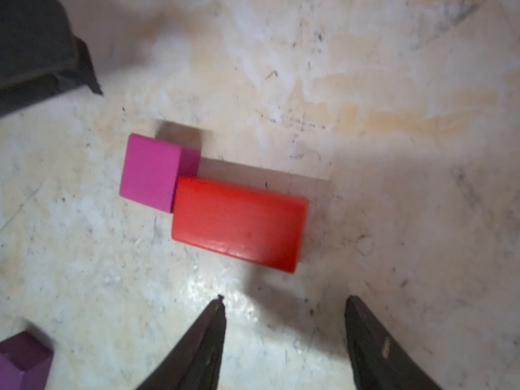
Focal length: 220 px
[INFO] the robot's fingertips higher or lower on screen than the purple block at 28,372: higher
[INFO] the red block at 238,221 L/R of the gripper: left
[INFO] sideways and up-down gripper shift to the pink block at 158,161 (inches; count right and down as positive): -2.4, -2.1
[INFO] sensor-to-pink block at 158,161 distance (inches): 4.1
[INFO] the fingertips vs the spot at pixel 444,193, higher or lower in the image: lower
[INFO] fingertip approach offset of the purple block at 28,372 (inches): 0.3
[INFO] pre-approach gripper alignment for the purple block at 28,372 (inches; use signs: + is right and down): -6.0, +2.4
